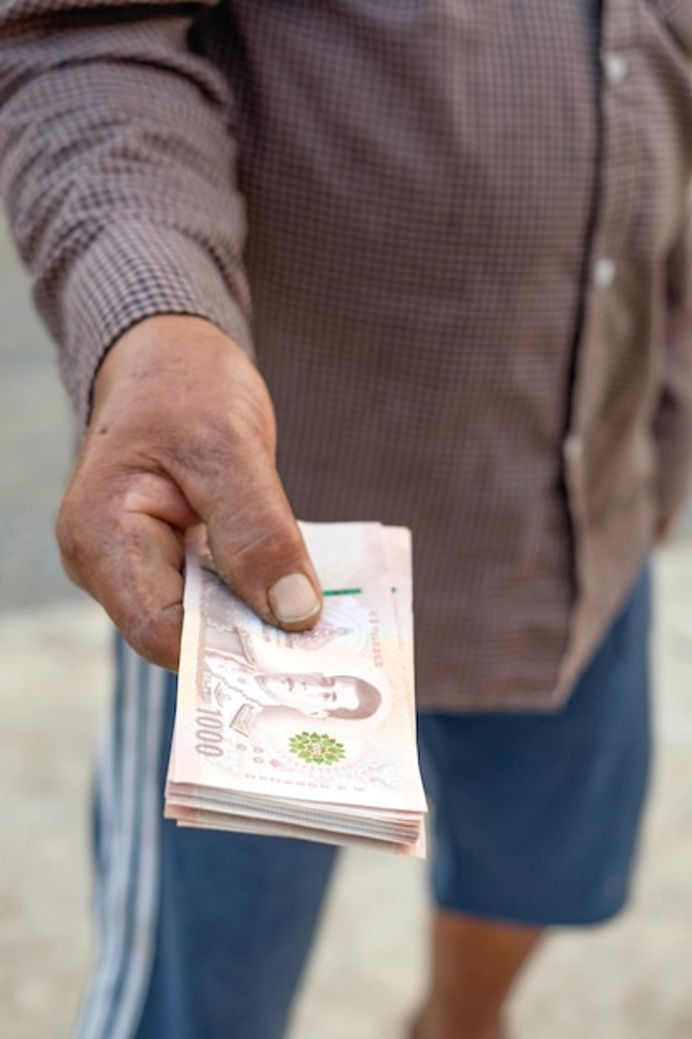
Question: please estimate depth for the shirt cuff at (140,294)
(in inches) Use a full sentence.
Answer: The shirt cuff at (140,294) appears at a camera distance of 37.6in.

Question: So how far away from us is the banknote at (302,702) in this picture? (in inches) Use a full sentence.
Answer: The banknote at (302,702) has a depth from the camera of 35.2in.

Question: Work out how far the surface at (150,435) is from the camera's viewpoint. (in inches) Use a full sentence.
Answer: The estimated depth of the surface at (150,435) from the camera is 35.6in.

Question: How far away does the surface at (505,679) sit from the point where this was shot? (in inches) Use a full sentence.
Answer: In camera coordinates, the surface at (505,679) has a depth of 49.9in.

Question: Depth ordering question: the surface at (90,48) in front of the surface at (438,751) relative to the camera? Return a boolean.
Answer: true

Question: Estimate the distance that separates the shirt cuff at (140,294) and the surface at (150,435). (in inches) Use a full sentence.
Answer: A string stretched from the shirt cuff at (140,294) to the surface at (150,435) would measure 3.2in.

